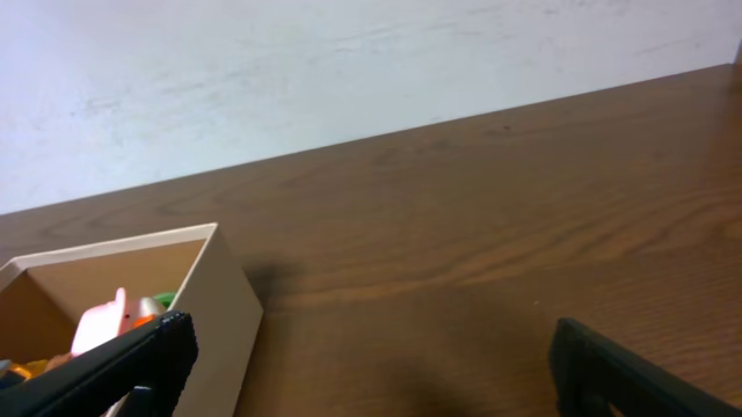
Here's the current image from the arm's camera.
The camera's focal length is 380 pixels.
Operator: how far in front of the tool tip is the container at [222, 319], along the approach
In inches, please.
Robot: 5.5 inches
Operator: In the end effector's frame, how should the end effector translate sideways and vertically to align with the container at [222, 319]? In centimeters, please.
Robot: left by 10.6 centimeters / down by 11.4 centimeters
